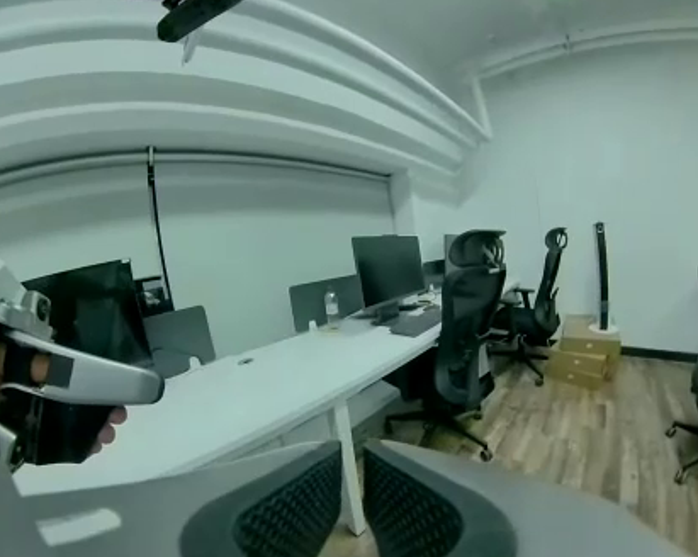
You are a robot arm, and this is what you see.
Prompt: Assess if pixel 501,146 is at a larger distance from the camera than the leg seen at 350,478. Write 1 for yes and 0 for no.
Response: 1

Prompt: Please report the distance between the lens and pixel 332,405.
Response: 0.68 m

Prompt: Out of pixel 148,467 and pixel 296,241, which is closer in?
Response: pixel 148,467

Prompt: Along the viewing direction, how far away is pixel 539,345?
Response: 2.06 m

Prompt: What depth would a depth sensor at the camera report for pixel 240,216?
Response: 1.34 m

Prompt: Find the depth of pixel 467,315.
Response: 1.07 m

